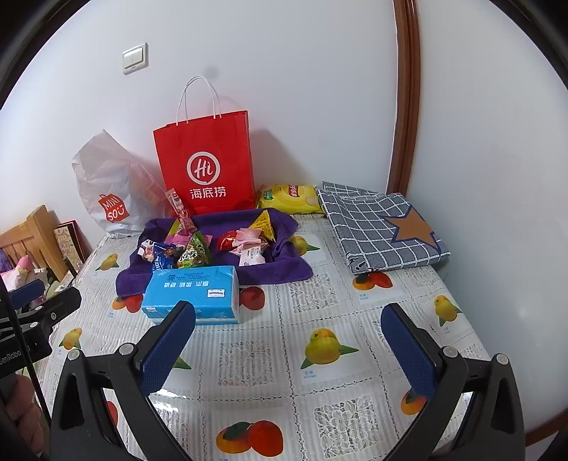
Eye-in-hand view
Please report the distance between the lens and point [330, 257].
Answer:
About 44.0 cm
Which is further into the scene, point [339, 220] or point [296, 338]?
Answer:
Point [339, 220]
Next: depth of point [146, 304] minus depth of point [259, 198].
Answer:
About -29.0 cm
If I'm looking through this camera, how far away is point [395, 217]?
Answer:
About 53.3 cm
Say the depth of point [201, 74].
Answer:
About 42.0 cm
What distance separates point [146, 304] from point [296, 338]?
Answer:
About 24.0 cm
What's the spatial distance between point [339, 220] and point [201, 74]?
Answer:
About 53.1 cm
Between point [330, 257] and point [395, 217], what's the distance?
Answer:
About 23.9 cm
